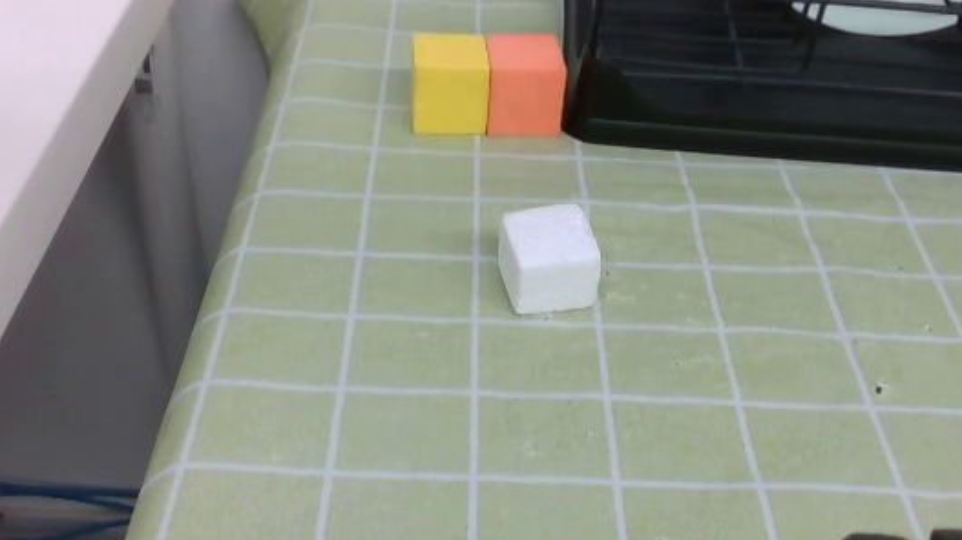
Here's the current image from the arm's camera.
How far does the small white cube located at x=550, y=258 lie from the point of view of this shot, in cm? approximately 44 cm
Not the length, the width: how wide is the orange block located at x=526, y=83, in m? approximately 0.04 m
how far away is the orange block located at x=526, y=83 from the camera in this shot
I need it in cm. approximately 53 cm
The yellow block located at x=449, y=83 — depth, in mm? approximately 532 mm
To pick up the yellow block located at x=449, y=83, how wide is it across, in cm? approximately 4 cm
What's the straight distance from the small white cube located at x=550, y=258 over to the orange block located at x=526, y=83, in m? approximately 0.14 m
